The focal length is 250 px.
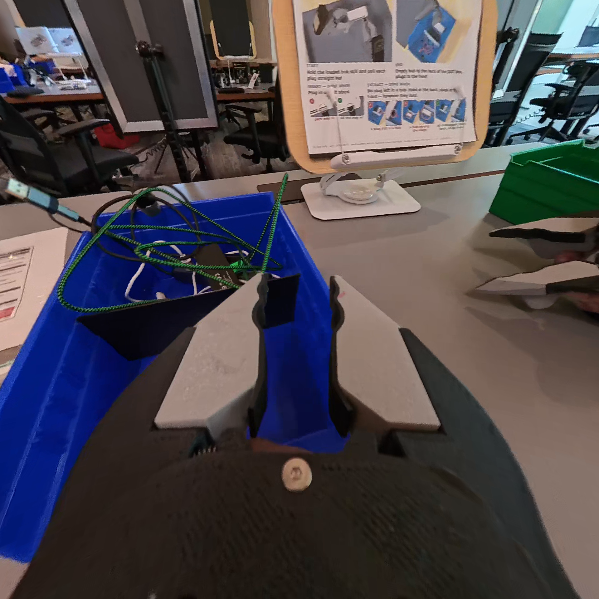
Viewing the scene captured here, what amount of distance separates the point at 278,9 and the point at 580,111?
434.8cm

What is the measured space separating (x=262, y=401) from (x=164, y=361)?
3.3 centimetres

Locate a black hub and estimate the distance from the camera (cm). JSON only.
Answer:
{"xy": [215, 259], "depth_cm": 29.8}

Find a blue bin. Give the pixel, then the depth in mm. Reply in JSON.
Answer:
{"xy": [65, 372], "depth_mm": 187}

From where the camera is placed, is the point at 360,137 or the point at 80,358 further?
the point at 360,137

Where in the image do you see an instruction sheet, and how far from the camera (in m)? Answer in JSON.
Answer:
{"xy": [385, 74], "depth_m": 0.359}

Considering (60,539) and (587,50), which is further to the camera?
(587,50)

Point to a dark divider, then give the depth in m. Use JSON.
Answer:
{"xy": [146, 327], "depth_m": 0.239}

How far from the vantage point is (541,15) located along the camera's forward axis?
15.539 ft

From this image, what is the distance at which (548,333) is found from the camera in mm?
300

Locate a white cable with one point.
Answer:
(134, 278)

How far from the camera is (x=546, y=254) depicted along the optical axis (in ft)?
1.077

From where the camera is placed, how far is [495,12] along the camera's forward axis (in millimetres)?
364

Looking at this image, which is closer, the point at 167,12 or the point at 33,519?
the point at 33,519

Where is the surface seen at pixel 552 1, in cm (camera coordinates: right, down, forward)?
(455.7, -535.9, 451.8)

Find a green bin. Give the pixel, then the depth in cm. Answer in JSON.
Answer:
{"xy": [547, 191], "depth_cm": 39.8}

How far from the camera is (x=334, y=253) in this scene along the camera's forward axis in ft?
1.352

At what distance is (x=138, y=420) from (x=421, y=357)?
3.25 inches

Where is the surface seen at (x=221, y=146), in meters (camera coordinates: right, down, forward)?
(-0.959, -1.890, 3.109)

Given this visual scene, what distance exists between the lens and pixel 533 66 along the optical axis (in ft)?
7.246

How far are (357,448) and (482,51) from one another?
0.574 metres

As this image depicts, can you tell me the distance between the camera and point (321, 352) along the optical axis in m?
0.233

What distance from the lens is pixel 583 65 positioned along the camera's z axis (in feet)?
9.113
